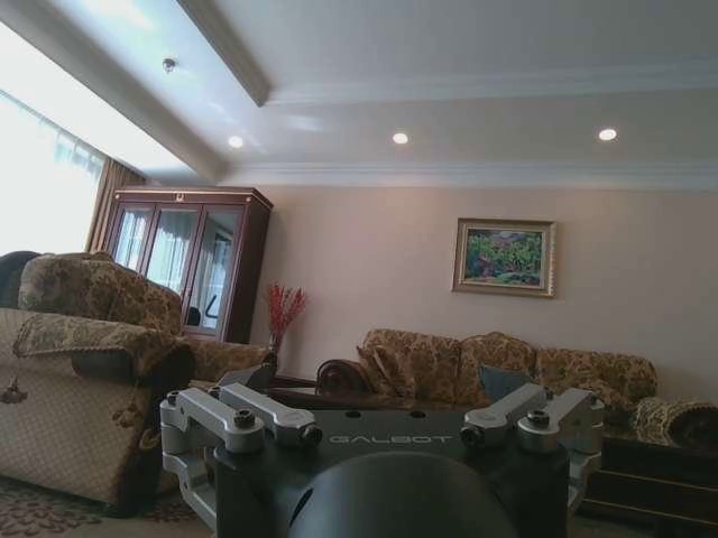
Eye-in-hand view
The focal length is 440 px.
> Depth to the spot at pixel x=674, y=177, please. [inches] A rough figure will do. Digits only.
136
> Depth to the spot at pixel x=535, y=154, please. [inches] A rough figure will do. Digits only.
142
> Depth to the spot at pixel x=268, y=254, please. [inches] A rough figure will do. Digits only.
166
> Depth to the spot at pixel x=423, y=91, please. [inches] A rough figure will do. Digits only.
121
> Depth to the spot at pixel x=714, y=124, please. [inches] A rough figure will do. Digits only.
116
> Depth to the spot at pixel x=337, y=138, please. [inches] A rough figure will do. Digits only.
149
